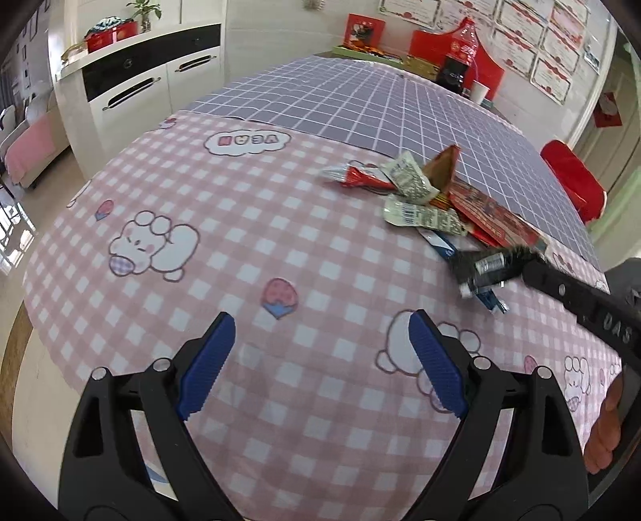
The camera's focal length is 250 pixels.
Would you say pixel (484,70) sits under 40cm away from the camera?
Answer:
no
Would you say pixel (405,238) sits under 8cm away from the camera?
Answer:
no
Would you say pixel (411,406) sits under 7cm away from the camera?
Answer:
no
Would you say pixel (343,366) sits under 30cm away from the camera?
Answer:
yes
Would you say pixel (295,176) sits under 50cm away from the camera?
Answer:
yes
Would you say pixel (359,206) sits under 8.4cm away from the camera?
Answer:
no
